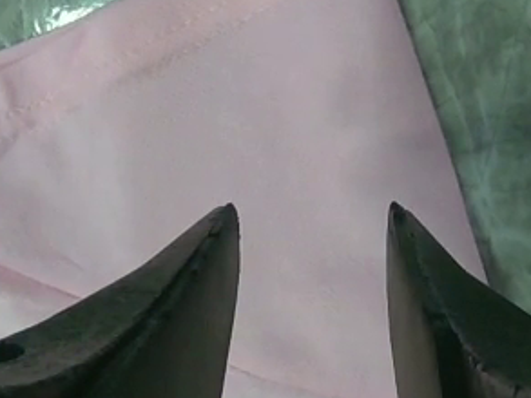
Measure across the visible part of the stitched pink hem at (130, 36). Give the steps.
True span ≈ 2.0 cm
Opposite edges: (115, 2), (146, 70)
Span in pixels = √((146 − 115)² + (70 − 2)²) = 75 px
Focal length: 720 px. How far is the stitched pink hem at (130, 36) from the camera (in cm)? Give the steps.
Depth = focal length × true span ÷ span in pixels = 720 × 2.0 ÷ 75 = 19.2 cm
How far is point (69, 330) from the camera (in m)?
0.084
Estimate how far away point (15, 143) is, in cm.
21.5
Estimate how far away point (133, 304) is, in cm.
9.4
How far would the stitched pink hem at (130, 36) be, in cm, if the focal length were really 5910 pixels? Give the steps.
Depth = focal length × true span ÷ span in pixels = 5910 × 2.0 ÷ 75 = 157.6 cm
